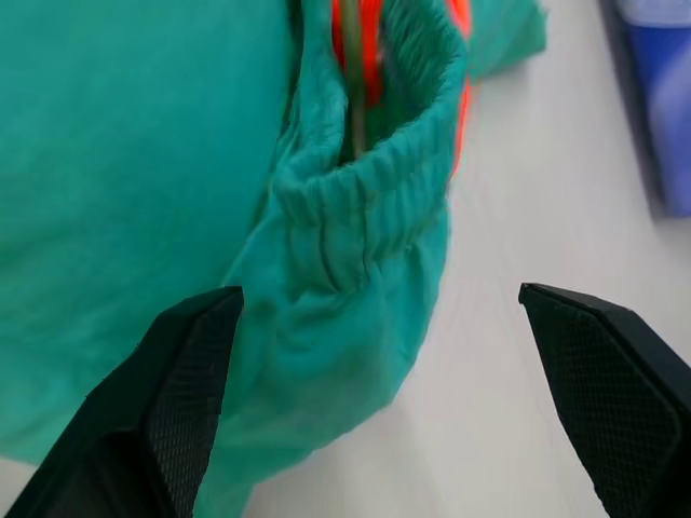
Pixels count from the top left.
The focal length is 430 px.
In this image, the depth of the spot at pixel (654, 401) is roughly 6.2 cm.
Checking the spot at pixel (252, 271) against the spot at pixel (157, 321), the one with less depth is the spot at pixel (157, 321).
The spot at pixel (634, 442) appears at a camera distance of 6.6 cm.
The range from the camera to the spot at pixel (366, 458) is 20.7 cm.
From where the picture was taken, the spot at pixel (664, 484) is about 6.2 cm away.
